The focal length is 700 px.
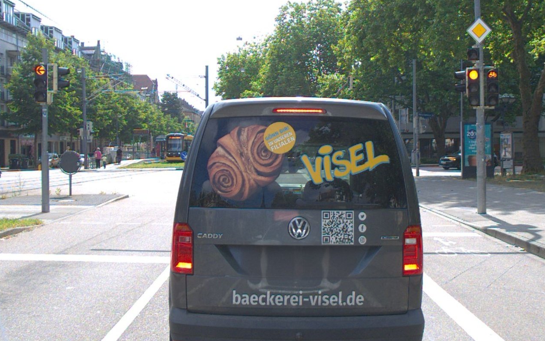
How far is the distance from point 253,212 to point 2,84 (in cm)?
8117

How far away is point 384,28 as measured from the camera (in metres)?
38.8

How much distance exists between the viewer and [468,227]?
13536 mm

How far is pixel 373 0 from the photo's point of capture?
32774mm

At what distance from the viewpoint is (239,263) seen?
4260 millimetres

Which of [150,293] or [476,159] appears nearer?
[150,293]

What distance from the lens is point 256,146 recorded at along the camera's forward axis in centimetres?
430

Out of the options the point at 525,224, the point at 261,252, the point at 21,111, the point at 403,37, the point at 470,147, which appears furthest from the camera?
the point at 21,111

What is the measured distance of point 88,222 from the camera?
14.0m

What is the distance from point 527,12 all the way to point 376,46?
831 centimetres

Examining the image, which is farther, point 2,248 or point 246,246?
point 2,248

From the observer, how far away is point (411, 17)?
32.5 meters

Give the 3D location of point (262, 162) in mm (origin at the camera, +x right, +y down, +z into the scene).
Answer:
(-62, -44, 4252)

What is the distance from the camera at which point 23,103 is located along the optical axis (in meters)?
74.9

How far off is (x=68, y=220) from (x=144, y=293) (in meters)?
7.49

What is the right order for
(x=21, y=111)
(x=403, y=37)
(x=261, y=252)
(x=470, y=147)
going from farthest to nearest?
(x=21, y=111), (x=403, y=37), (x=470, y=147), (x=261, y=252)

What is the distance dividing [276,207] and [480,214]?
1219cm

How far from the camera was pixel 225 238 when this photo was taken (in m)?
4.21

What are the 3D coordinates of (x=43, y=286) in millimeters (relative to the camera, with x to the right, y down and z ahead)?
(-2492, 1202, 7674)

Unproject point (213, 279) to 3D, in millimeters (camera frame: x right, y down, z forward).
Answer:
(-357, 631, 4252)

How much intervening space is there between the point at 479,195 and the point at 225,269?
56.5 feet

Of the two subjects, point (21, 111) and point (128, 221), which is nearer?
point (128, 221)

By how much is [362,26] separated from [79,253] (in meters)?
29.0
